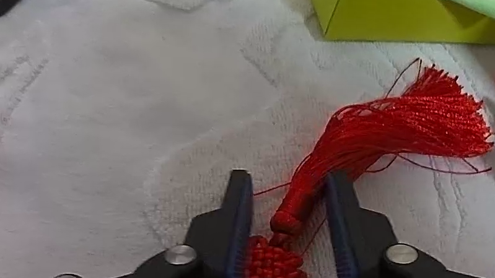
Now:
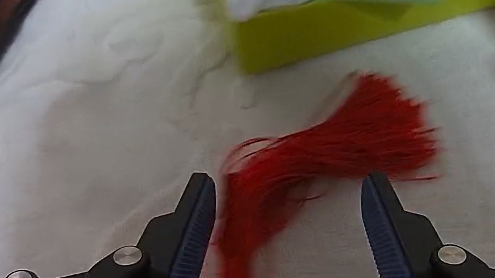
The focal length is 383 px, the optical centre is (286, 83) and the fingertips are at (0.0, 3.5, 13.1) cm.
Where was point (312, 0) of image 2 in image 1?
out of view
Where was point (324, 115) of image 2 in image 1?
[398, 91]
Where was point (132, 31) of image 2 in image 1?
out of view
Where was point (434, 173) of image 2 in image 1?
[484, 166]
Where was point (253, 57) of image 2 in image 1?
[341, 23]
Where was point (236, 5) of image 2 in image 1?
out of view
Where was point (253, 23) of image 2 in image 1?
out of view
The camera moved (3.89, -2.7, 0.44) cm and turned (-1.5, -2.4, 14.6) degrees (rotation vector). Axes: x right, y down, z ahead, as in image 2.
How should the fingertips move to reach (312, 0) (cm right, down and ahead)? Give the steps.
Same point in image 1: out of view, so can't triangulate
Depth by eye ≈ 15.0 cm
Right of the camera = (x − centre x) × depth ÷ focal length = (312 − 286) × 15.0 ÷ 383 = 1.0 cm
Down from the camera = (y − centre y) × depth ÷ focal length = (0 − 83) × 15.0 ÷ 383 = -3.3 cm
From the fingertips = (right, down, depth) − fingertips = (1.0, -3.3, 15.0) − (0.0, 3.5, 13.1) = (1.0, -6.8, 1.9) cm
If I closed now, would that point be between the fingertips? no
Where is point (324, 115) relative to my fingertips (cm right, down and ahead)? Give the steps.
Same point in image 1: (398, 91)
Lens distortion: small
With the camera's turn undone = (398, 91) rotated by (1.5, 2.4, -14.6) degrees = (413, 50)
Disparity in x = 413 − 324 = 89 px
Pixels from centre = 413 − 286 = 127 px
Depth = (focal length × move right − pixels from centre × move ahead) ÷ disparity = (383 × 3.89 − 127 × 0.44) ÷ 89 = (1489.87 − 55.88) ÷ 89 = 1433.99 ÷ 89 = 16.1 cm
Right of the camera = (x − centre x) × depth ÷ focal length = (324 − 286) × 16.1 ÷ 383 = 1.6 cm
Down from the camera = (y − centre y) × depth ÷ focal length = (115 − 83) × 16.1 ÷ 383 = 1.3 cm
From the fingertips = (right, down, depth) − fingertips = (1.6, 1.3, 16.1) − (0.0, 3.5, 13.1) = (1.6, -2.2, 3.0) cm
If I closed now, would that point be between the fingertips? no
